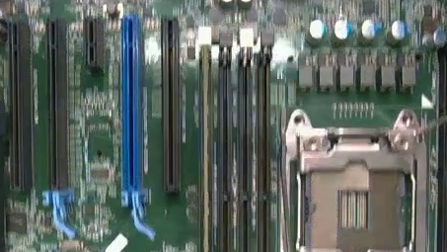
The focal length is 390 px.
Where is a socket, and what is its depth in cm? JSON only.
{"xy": [356, 203], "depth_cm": 20.3}
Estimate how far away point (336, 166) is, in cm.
20.1
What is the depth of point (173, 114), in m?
0.206
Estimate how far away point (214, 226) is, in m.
0.207
